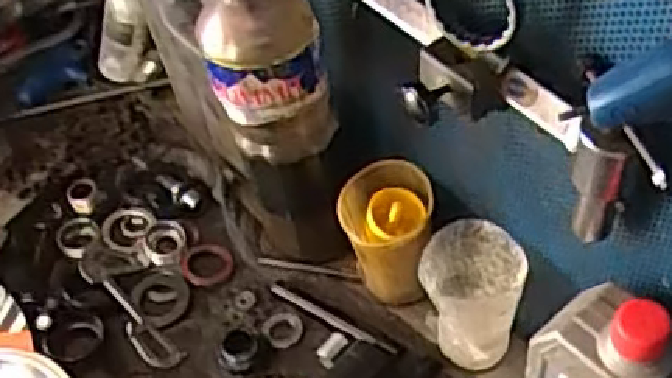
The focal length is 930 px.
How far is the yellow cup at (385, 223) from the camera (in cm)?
68.3
